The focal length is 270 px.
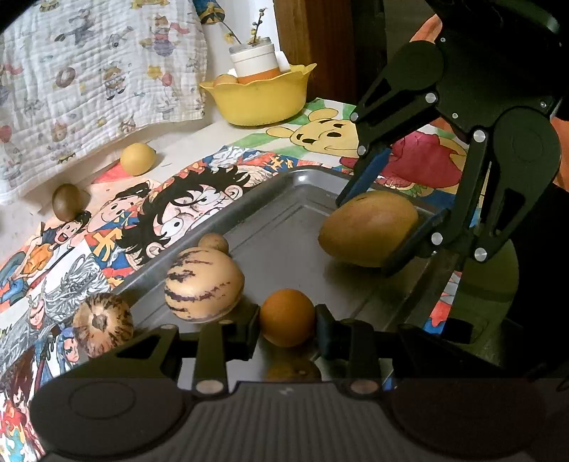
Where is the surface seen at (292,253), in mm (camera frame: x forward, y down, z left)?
(220, 6, -5)

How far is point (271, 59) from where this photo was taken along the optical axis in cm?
38.1

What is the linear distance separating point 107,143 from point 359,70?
64.3 cm

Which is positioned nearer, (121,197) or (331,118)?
(121,197)

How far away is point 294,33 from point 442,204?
492 millimetres

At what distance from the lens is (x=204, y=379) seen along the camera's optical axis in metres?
0.06

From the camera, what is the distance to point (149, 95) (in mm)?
363

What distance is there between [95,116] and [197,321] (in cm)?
39.4

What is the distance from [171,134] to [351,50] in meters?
0.50

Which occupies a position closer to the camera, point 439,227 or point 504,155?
point 504,155

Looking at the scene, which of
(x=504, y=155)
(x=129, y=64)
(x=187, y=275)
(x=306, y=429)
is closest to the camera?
(x=306, y=429)

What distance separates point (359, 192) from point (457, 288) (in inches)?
4.23

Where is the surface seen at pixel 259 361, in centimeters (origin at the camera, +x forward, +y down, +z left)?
(15.7, 7.4, 1.8)

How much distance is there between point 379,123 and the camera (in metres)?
0.15

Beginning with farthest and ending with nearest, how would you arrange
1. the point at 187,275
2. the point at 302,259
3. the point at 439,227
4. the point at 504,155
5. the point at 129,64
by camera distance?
the point at 129,64, the point at 302,259, the point at 187,275, the point at 439,227, the point at 504,155

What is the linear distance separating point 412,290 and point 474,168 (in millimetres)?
99

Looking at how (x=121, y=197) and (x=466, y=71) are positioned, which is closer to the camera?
(x=466, y=71)

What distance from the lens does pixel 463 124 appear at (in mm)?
109

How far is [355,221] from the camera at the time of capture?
0.17 m

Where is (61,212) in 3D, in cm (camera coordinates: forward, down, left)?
(30.4, -5.3, 36.1)

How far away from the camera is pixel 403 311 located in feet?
0.54

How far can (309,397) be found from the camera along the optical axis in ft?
0.18

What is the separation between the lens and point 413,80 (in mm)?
129
